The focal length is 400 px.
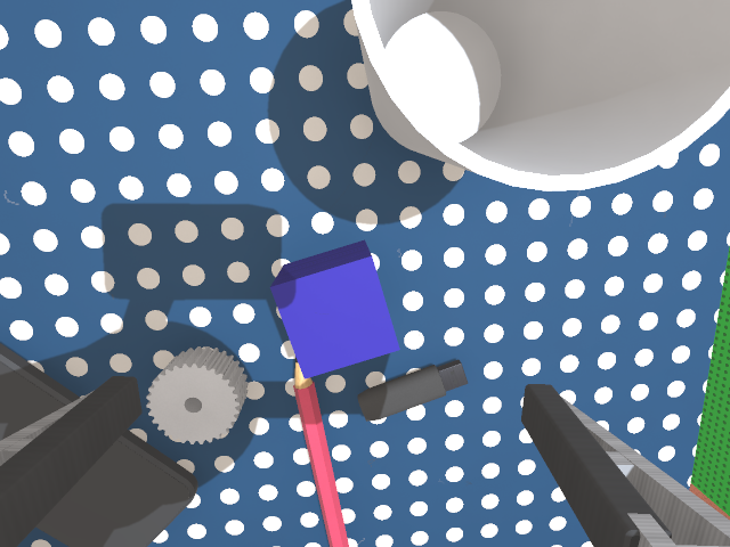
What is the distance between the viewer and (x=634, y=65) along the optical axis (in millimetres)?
102

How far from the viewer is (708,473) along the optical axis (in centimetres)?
56.1

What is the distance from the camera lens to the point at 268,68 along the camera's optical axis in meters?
0.16

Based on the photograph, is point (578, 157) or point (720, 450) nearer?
point (578, 157)

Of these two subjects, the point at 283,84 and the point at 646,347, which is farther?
the point at 646,347

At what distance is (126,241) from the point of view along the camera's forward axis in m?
0.18

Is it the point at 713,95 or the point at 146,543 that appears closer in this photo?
the point at 713,95

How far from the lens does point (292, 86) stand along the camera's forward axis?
16.6 cm

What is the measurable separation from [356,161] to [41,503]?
14.8cm

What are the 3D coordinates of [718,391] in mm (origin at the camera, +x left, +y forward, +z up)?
(-478, 539, -160)

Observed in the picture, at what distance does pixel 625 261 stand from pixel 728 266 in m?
0.47

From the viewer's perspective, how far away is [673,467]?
0.740ft

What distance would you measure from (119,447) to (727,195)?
1.030ft

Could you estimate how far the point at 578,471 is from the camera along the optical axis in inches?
2.73

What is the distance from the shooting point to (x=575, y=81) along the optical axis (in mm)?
123

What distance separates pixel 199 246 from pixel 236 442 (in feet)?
0.33

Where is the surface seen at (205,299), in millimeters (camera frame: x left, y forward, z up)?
(74, 185, -12)
